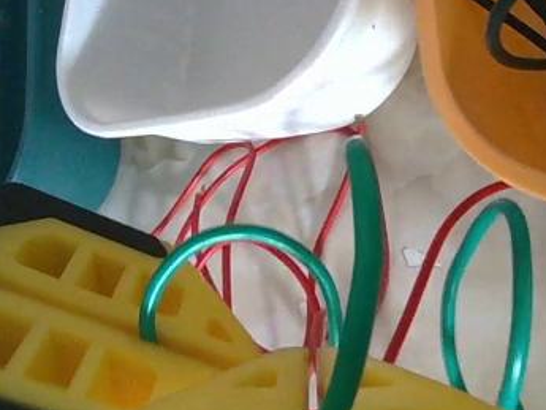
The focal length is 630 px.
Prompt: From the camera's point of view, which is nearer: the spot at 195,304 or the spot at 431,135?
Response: The spot at 195,304

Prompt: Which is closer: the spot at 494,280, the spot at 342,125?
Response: The spot at 494,280

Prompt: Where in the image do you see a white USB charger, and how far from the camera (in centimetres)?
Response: I'd need a view that shows the white USB charger, and this one doesn't.

